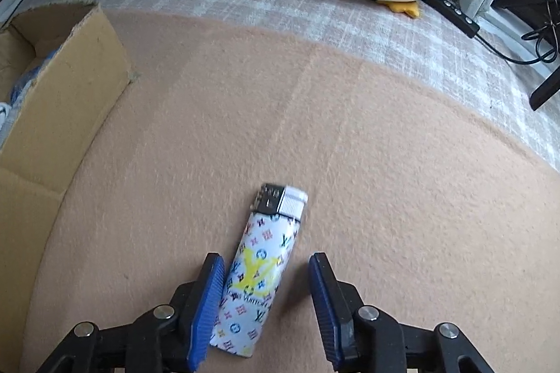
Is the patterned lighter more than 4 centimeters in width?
No
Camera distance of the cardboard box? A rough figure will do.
12 centimeters
